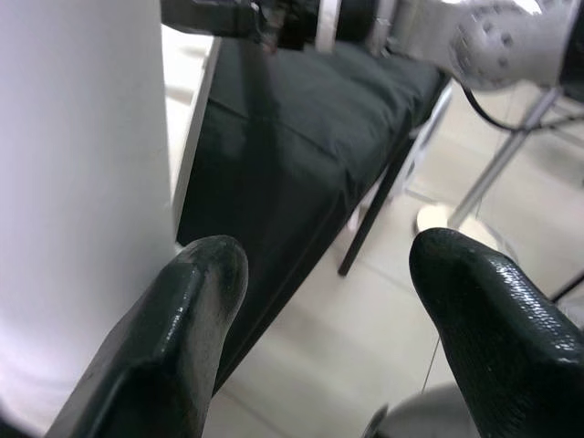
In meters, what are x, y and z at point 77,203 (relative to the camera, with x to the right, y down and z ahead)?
(-0.043, -0.003, 0.072)

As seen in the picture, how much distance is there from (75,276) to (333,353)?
0.857 metres

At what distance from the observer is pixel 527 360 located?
0.187ft

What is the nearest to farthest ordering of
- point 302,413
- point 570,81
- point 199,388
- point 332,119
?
point 199,388, point 570,81, point 332,119, point 302,413

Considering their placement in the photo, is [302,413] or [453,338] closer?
[453,338]

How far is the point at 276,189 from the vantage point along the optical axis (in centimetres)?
22.2

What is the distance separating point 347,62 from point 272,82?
0.106m

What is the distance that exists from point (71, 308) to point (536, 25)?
0.852 feet

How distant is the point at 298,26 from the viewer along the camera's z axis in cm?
23.2

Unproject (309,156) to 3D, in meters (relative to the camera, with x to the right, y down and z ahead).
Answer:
(0.009, -0.042, 0.254)

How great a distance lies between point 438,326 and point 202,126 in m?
0.205

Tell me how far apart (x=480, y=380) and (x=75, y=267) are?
0.085 m

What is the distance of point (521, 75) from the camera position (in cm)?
22.5

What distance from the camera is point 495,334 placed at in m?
0.064

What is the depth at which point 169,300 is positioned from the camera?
0.065m

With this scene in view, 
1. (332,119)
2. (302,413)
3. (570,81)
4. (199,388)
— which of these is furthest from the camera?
(302,413)

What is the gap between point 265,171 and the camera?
0.228 metres

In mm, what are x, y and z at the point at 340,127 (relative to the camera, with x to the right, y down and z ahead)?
(35, -72, 293)

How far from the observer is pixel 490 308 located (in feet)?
0.217

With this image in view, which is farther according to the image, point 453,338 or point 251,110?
point 251,110

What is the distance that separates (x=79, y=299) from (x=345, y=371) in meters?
0.854

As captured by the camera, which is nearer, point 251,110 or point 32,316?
point 32,316

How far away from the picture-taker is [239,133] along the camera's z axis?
0.815 ft
